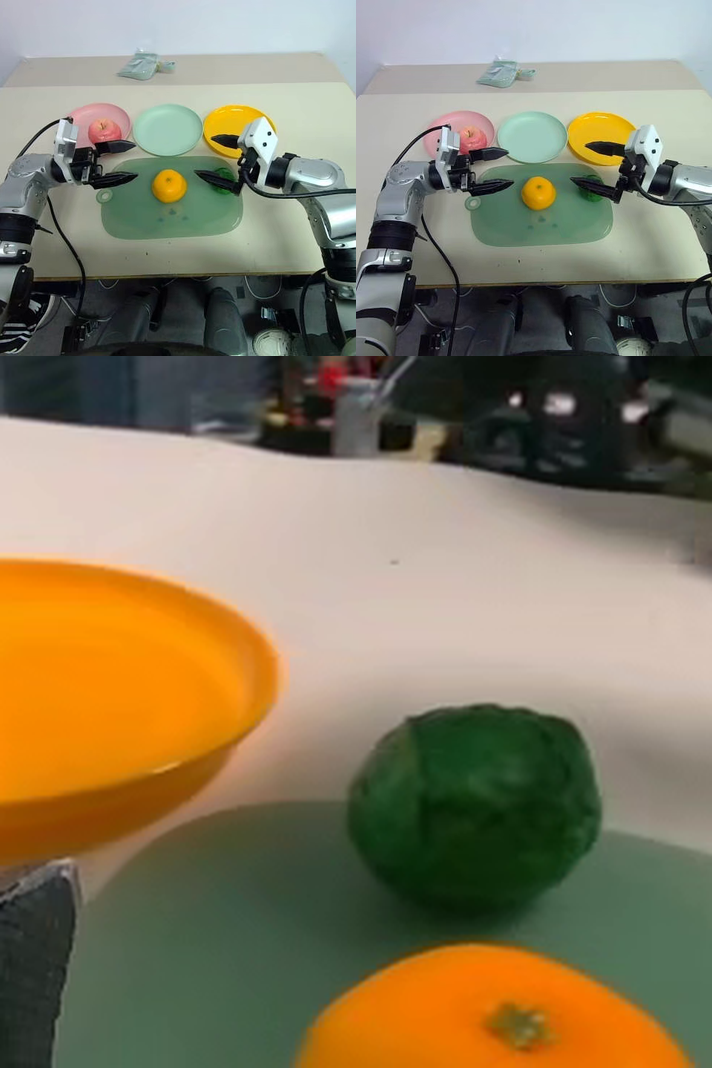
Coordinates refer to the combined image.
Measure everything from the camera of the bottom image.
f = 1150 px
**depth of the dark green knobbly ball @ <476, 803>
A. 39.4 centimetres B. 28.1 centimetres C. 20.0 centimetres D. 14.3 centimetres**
B

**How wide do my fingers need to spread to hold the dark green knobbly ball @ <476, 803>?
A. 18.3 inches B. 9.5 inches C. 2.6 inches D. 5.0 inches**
C

